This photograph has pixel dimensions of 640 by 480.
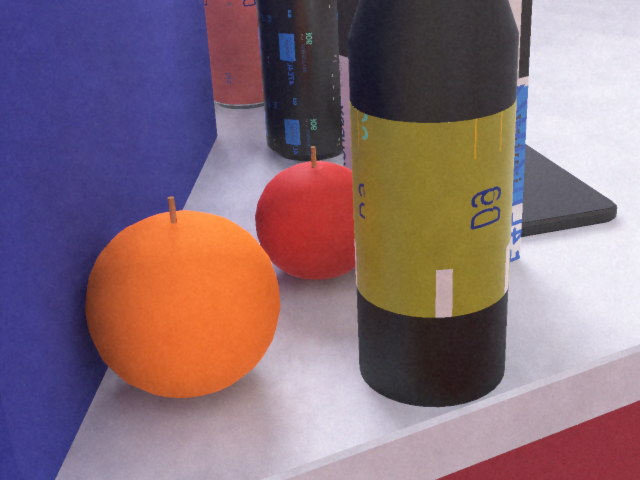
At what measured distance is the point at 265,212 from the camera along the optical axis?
0.44 m

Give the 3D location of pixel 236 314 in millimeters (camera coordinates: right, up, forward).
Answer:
(-31, -27, 343)

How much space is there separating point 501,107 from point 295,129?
294 millimetres

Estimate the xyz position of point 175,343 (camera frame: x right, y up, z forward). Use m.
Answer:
(-0.052, -0.037, 0.336)

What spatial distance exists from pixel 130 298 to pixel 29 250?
0.138 ft

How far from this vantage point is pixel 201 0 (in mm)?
621

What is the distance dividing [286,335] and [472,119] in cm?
14.7

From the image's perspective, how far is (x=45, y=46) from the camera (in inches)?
13.03

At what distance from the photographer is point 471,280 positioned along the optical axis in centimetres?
33.9

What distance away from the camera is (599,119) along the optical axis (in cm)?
66.3

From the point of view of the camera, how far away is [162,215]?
36.7cm

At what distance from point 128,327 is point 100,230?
67 millimetres

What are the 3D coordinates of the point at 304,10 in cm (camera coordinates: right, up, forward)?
(-0.9, 14.0, 56.6)

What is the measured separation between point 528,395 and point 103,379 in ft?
0.57

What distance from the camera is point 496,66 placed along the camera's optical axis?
31.0cm

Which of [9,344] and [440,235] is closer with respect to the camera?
[9,344]

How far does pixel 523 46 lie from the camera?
16.60 inches

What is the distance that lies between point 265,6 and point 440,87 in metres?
0.30

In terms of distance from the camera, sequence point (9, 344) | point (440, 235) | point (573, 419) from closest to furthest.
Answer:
1. point (9, 344)
2. point (440, 235)
3. point (573, 419)

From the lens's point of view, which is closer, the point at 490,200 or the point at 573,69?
the point at 490,200

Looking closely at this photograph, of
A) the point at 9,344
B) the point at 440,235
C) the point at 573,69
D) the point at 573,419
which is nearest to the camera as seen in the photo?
the point at 9,344

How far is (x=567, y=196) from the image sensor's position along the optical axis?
519 millimetres
